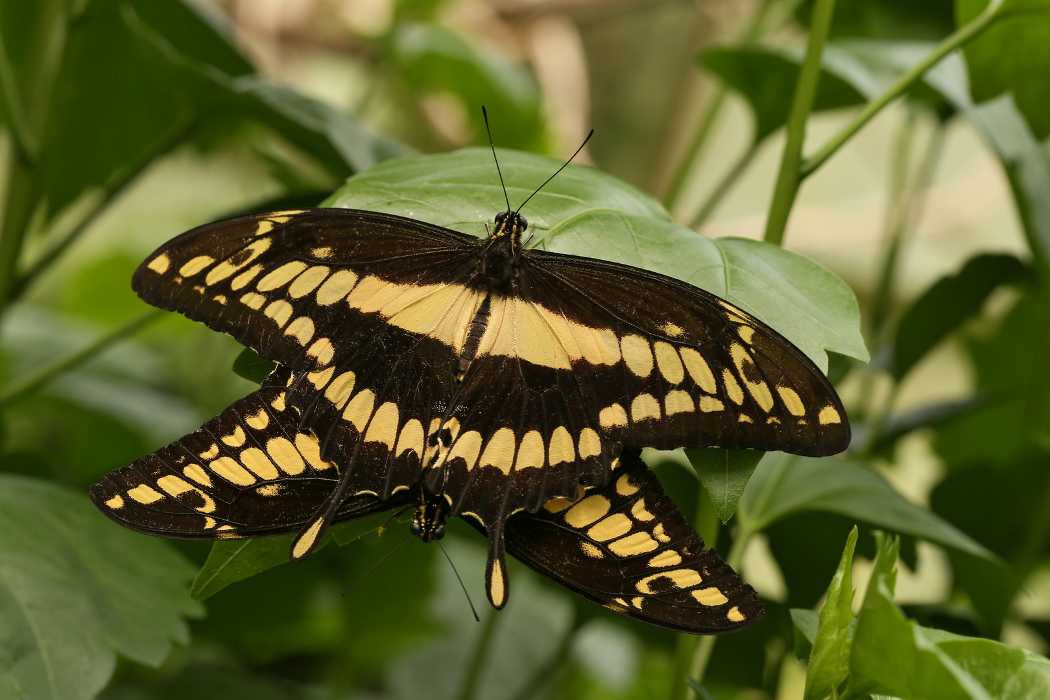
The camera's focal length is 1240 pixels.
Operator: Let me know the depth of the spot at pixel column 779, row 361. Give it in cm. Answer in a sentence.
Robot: The camera is 17.9 centimeters from the spot at pixel column 779, row 361.
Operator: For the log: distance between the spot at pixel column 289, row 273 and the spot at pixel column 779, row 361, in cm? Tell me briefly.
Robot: Roughly 7.8 centimeters.
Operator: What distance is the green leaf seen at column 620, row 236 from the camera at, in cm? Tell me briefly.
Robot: About 18.6 centimeters.
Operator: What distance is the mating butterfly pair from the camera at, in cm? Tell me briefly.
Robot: Estimated at 19.5 centimeters.
